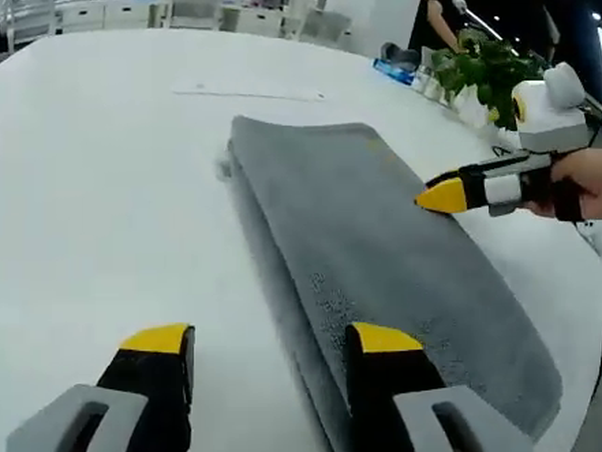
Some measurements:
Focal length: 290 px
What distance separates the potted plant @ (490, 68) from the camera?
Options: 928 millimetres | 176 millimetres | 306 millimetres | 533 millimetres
533 millimetres
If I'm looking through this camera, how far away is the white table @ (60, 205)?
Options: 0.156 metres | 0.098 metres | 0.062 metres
0.156 metres
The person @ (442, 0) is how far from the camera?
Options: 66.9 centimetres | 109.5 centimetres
109.5 centimetres
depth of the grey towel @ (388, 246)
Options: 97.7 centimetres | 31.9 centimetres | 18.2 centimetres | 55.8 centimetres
18.2 centimetres
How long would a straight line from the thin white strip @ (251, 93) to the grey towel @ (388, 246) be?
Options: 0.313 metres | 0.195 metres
0.313 metres
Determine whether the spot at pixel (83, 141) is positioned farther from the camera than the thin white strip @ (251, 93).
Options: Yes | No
No
